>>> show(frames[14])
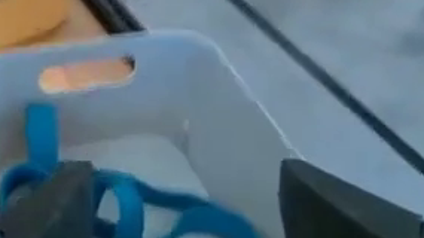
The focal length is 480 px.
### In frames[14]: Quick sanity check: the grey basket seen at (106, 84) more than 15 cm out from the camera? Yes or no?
Yes.

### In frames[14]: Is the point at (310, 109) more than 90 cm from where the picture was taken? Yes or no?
Yes.

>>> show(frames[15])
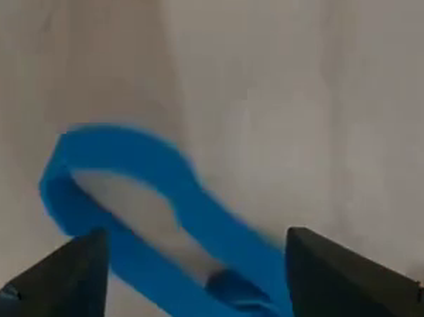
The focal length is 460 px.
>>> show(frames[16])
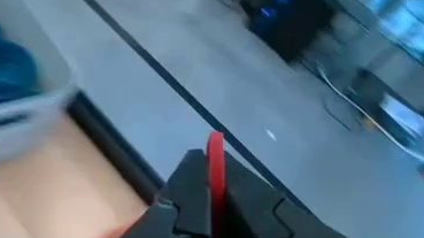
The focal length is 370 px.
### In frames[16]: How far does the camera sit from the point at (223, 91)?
Approx. 211.2 cm.

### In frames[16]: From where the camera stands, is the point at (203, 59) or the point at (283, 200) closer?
The point at (283, 200).

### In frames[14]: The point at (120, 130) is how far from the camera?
Approx. 30.7 cm.

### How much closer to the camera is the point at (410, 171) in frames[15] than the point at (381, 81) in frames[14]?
177.3 cm.

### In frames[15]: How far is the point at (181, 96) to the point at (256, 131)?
Approx. 2.6 cm.

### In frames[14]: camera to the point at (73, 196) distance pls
Approx. 8.5 cm.

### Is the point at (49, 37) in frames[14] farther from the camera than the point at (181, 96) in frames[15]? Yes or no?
Yes.

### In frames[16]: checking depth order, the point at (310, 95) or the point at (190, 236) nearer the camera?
The point at (190, 236).

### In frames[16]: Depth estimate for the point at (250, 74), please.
Approx. 239.3 cm.

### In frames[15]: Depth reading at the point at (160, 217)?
Approx. 15.6 cm.

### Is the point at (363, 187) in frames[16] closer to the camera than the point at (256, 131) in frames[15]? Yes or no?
No.

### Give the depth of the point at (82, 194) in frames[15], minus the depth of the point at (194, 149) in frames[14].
-16.3 cm.

